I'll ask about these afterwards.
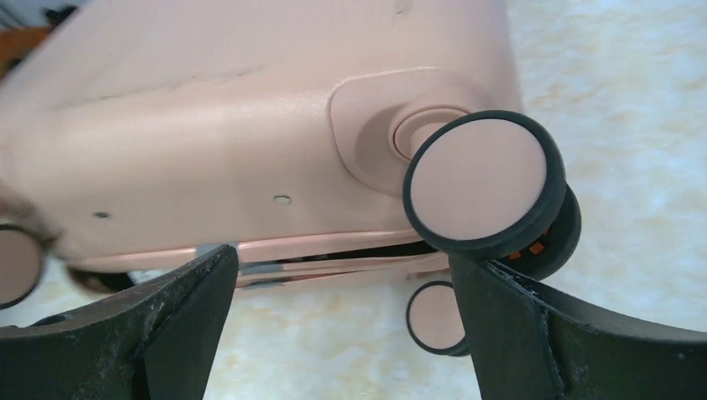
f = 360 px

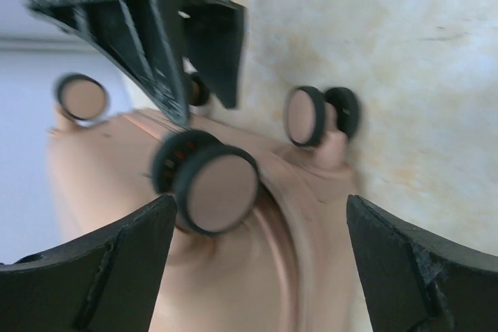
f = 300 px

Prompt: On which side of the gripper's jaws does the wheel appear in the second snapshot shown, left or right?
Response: Left

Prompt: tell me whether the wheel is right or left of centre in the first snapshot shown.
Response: Right

